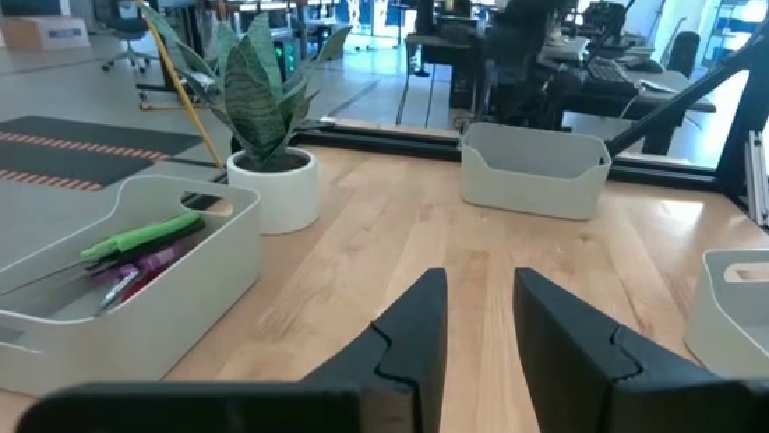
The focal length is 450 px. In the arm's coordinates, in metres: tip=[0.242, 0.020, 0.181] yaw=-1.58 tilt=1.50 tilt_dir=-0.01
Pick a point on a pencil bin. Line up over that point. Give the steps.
Pencil bin: at (60, 347)
Where the gripper would land: below the picture
Offset right in the picture ≈ -0.220 m
Offset up in the picture ≈ 0.110 m
Picture right, in the arm's axes = (cos(yaw), sin(yaw)) = (cos(-1.58), sin(-1.58)) = (-0.009, -1.000)
Picture up, in the arm's axes = (-sin(yaw), cos(yaw)) = (1.000, -0.009)
Move = offset right × picture right + offset up × picture up = -0.220 × (-0.009, -1.000) + 0.110 × (1.000, -0.009) = (0.112, 0.219) m
Target = tip + move = (0.242, 0.020) + (0.112, 0.219) = (0.354, 0.239) m
Length of the move = √(0.112² + 0.219²) = 0.246 m
Already lined up (within 0.02 m)? 0.246 ≥ 0.02, so no
